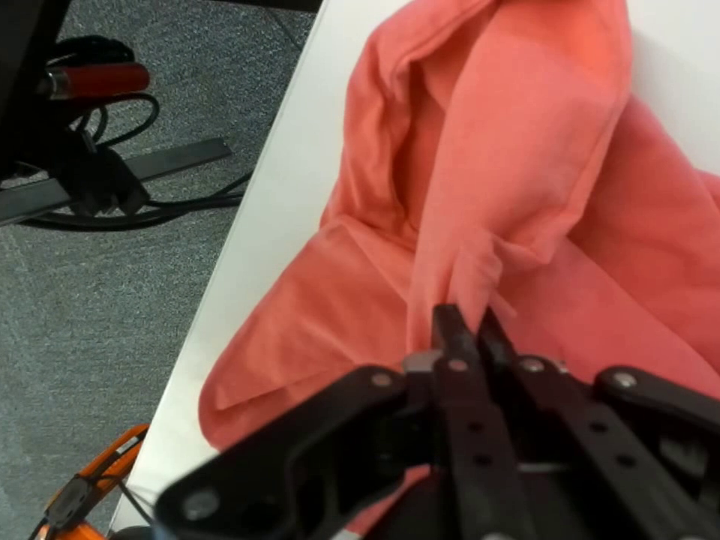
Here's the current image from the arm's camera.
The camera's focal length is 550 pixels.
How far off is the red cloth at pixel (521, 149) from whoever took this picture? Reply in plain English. The camera is 17 centimetres from the red cloth at pixel (521, 149).
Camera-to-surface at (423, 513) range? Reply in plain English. Approximately 9 centimetres.
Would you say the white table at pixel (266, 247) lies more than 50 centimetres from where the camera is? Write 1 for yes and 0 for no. 0
